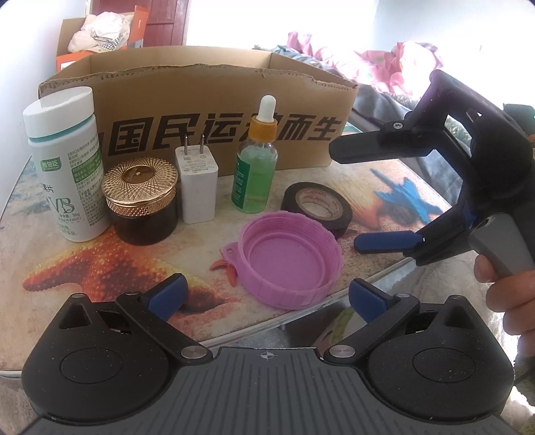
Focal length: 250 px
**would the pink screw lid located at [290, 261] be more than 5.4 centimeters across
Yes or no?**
yes

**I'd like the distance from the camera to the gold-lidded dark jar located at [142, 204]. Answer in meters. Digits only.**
0.135

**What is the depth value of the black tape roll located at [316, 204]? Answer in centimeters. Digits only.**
22.2

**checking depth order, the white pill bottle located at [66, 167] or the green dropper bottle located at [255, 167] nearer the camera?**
white pill bottle

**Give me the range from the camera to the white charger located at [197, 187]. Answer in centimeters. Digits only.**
16.3

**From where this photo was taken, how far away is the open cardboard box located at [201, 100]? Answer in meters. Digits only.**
0.169

